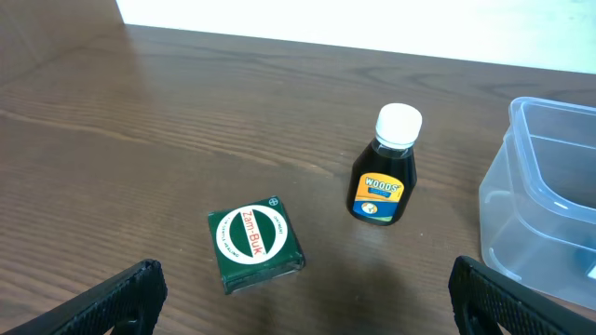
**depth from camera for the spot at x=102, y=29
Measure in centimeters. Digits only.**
61.0

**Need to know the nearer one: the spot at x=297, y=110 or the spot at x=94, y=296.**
spot at x=94, y=296

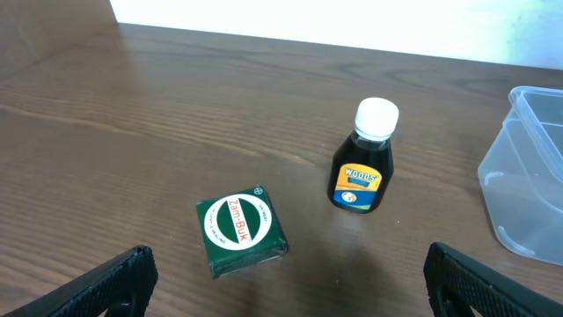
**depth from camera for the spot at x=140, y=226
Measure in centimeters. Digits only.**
26.6

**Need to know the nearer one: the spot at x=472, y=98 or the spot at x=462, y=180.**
spot at x=462, y=180

